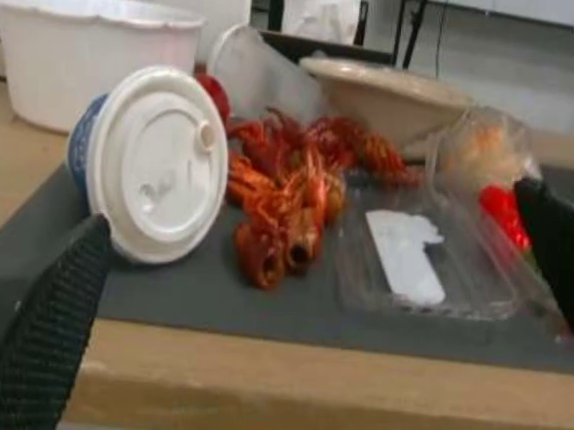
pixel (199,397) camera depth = 8.5 inches
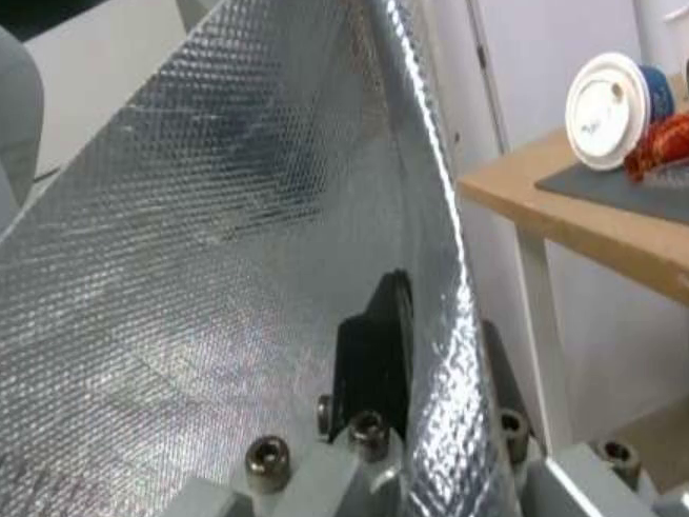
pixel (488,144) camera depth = 51.7 inches
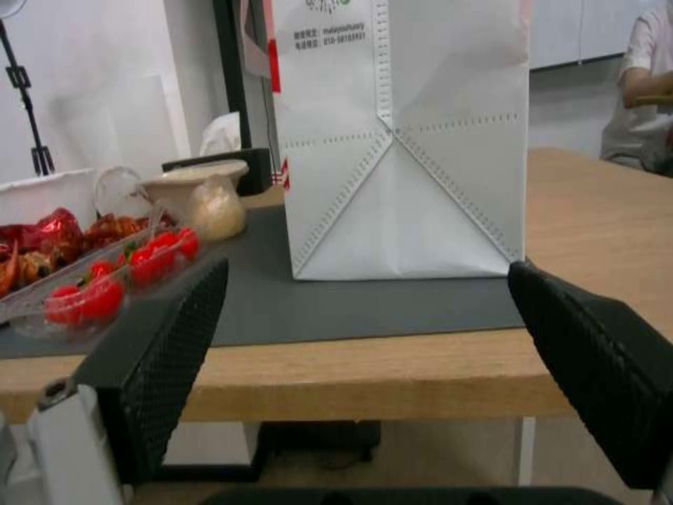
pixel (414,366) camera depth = 7.4 inches
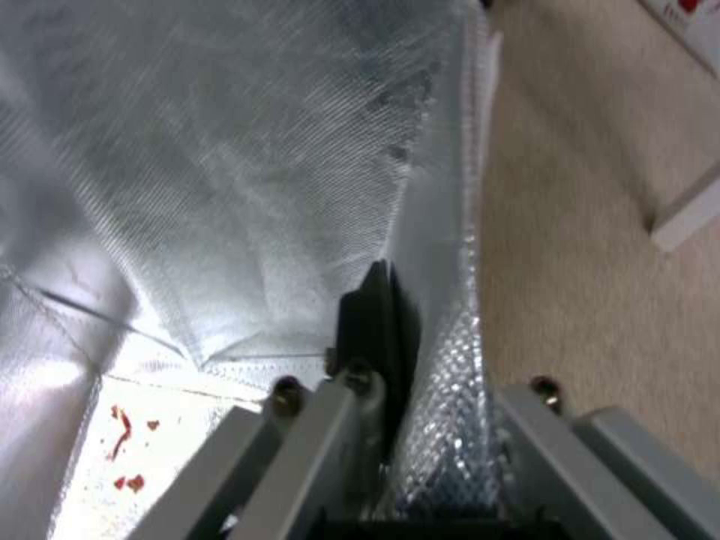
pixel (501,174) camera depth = 20.4 inches
